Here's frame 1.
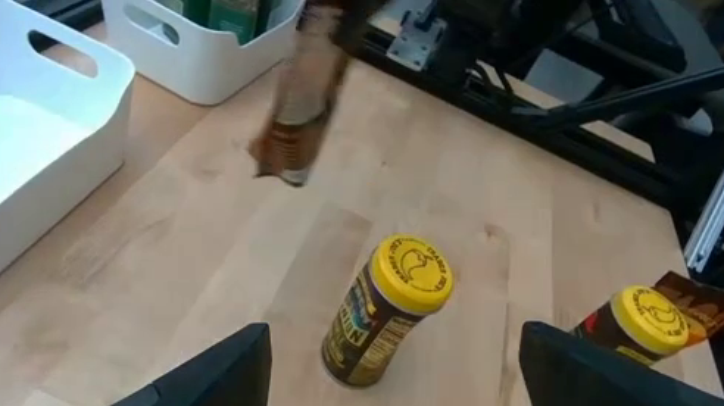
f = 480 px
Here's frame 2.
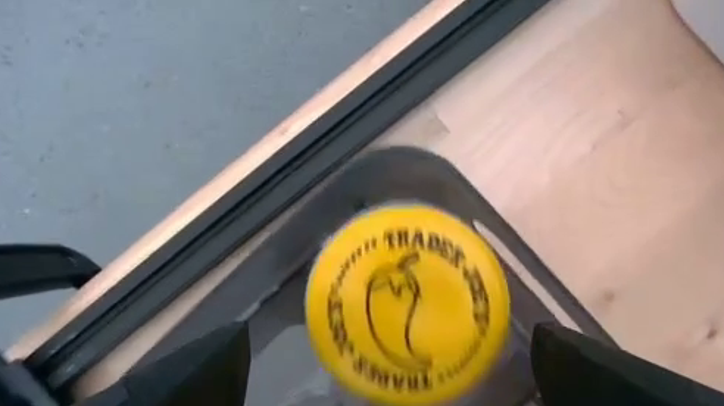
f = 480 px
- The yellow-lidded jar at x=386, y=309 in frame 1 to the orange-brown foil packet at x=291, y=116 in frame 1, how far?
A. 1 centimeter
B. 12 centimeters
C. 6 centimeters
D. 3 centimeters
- B.
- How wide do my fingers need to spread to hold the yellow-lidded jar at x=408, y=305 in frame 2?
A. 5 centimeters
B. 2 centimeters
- A.
